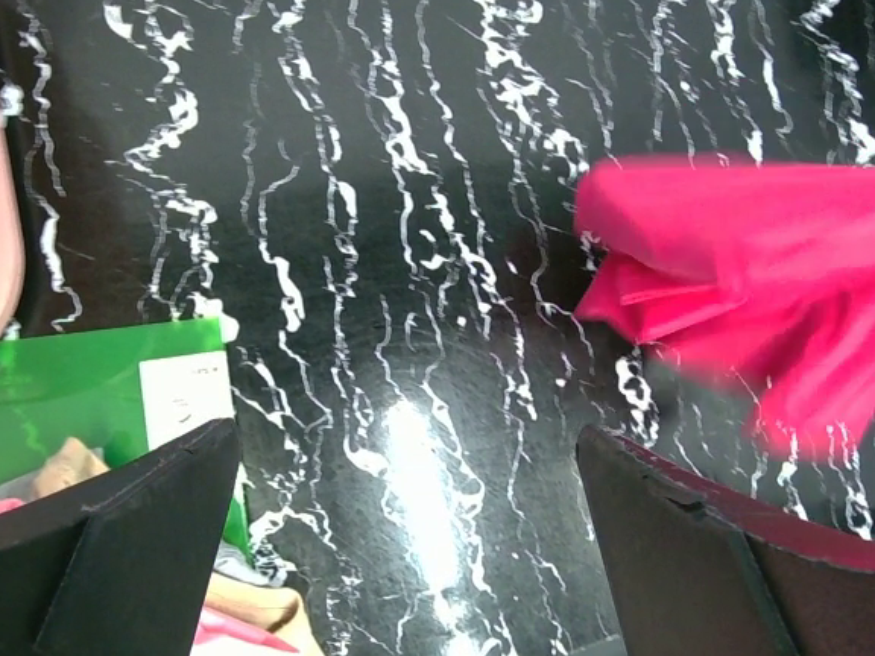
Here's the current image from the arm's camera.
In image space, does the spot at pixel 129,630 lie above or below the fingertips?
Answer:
below
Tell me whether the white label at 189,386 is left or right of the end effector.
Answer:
left
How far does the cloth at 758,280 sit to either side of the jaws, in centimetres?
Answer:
right by 15.7
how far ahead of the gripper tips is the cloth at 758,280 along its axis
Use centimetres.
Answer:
11.9
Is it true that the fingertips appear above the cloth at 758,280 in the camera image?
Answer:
no
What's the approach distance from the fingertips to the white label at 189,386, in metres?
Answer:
0.147
